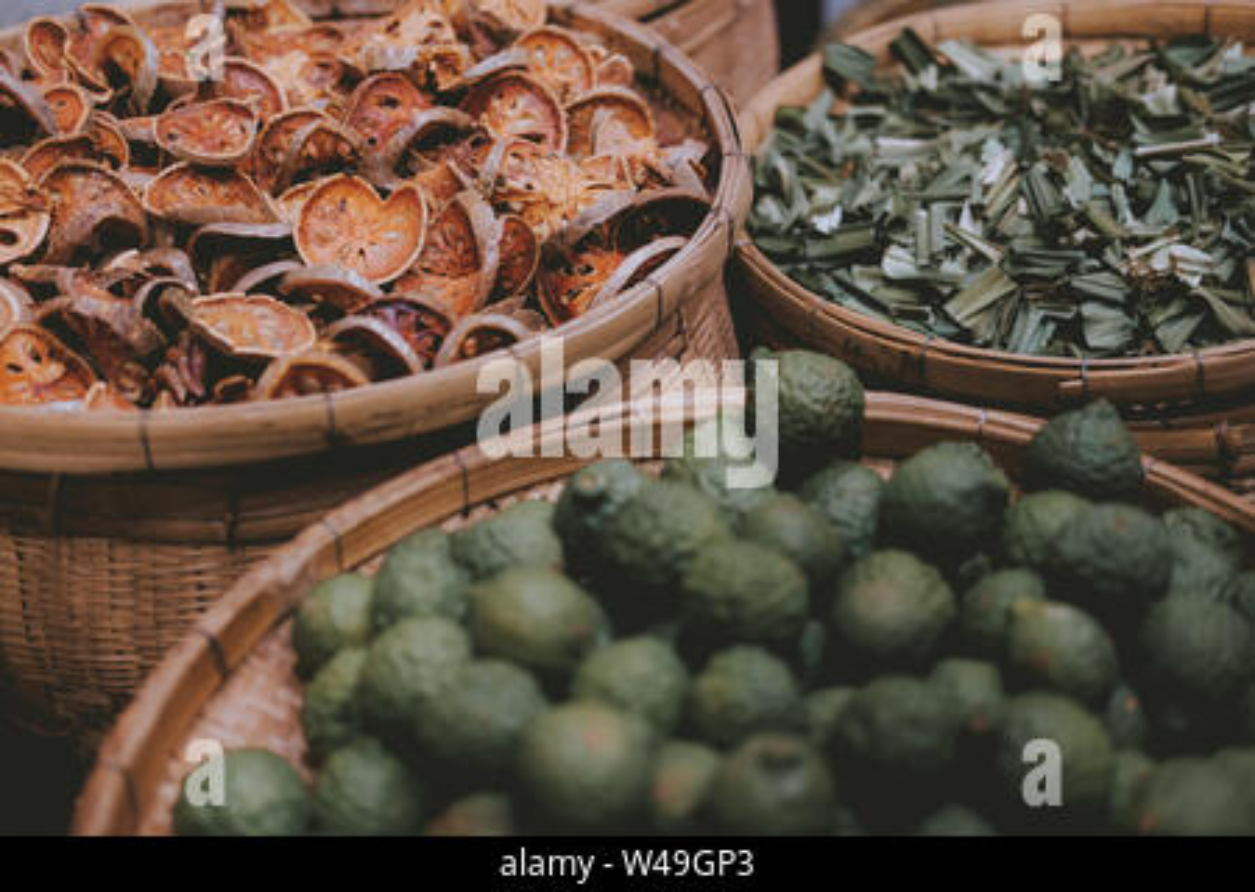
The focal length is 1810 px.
depth from camera for the dried orange fruit slice near (361, 229)
Give it in centimetres. Digits only.
74.4
Depth estimate for the spot at pixel (1027, 667), please. Give it in centimetres. Digits only.
55.5
Which one is deeper in the image, the dried bael fruit slice near (598, 277) or the spot at pixel (458, 681)?
dried bael fruit slice near (598, 277)
How far away from the viewer does the spot at pixel (659, 617) sit in centimetres? Digits only.
58.2
Could you estimate how far the spot at pixel (1206, 308) is from the camera in centimetres? Digits only.
77.7
Q: distance between the dried bael fruit slice near (598, 277) and the spot at pixel (659, 617) in centimetres? Digits only.
20.3
